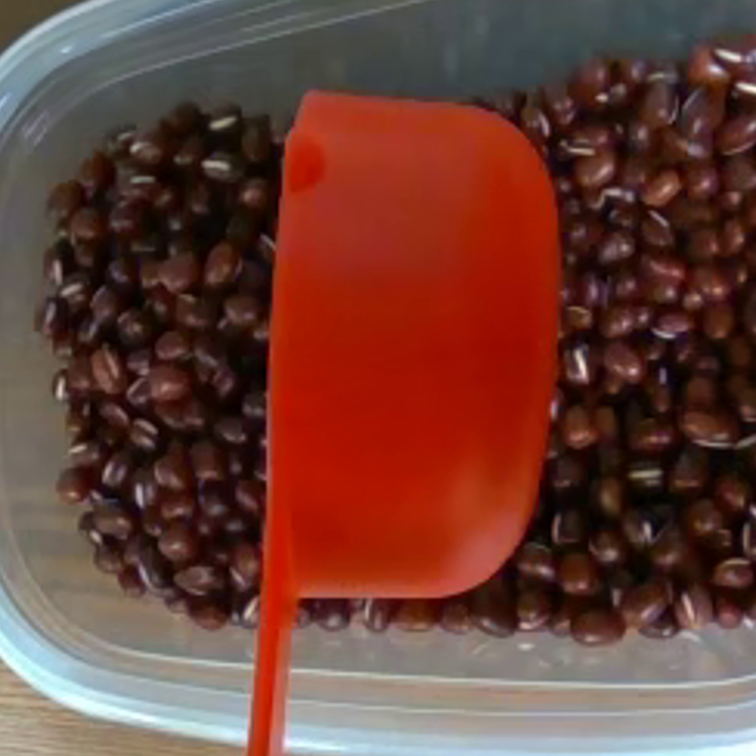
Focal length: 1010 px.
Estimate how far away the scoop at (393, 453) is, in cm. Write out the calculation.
Physical size ≈ 2.8 cm
Edge pixels: (267, 447), (539, 462)
Size in the image = sqrt((539 - 267)^2 + (462 - 447)^2) = 272 px
Distance from the camera = focal length * physical size / size in the image = 1010 * 2.8 / 272 = 10.4 cm
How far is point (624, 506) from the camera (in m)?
0.16
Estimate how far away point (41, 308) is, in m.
0.18
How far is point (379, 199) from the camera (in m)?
0.10
